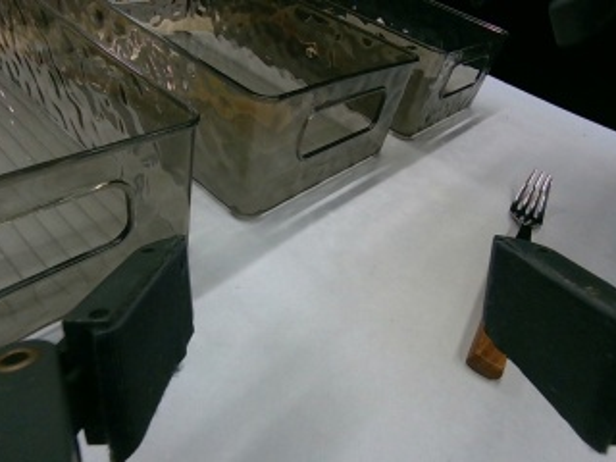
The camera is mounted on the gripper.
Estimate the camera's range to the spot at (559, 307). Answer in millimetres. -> approximately 76 millimetres
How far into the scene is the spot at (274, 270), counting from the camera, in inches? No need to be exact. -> approximately 9 inches
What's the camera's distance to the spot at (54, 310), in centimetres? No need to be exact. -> approximately 16 centimetres
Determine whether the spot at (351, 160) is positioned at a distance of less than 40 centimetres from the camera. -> yes
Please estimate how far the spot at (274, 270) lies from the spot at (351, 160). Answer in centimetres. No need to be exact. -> approximately 12 centimetres
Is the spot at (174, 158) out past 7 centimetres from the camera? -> yes
